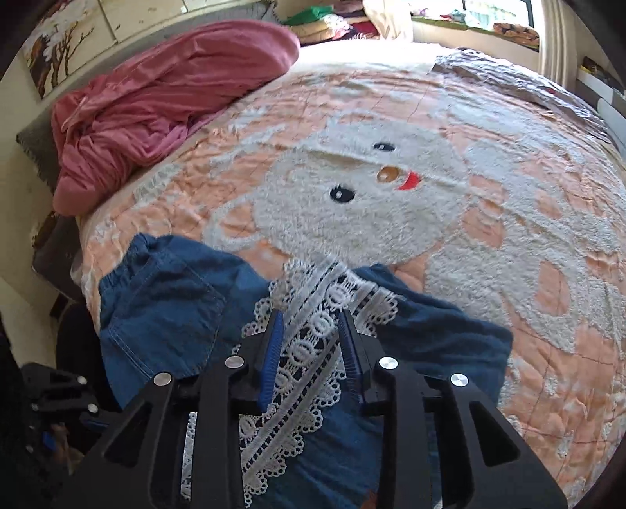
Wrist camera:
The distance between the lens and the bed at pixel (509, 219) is 0.181m.
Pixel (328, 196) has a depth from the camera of 0.255m.
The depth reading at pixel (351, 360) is 0.084m.
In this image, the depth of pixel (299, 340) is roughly 0.138m.
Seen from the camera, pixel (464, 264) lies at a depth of 0.171m.
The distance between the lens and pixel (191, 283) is 0.189m.
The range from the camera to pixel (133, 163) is 0.497m.
